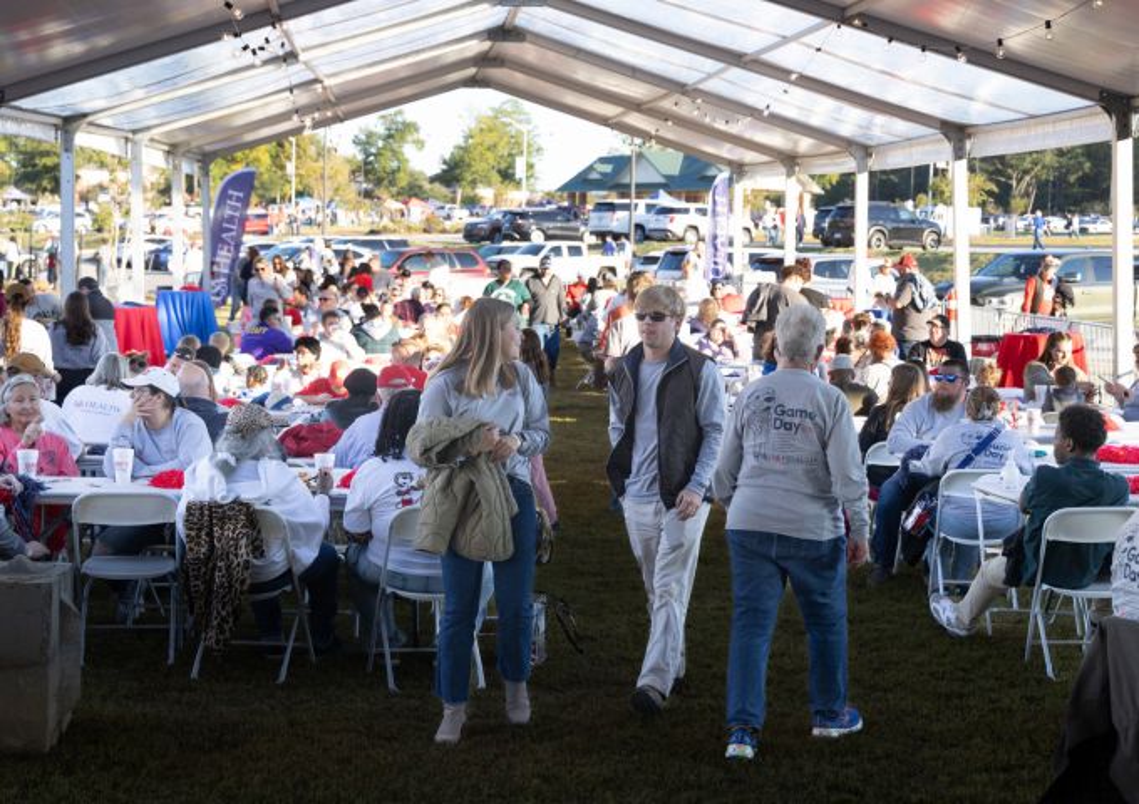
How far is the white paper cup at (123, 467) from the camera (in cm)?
720.3
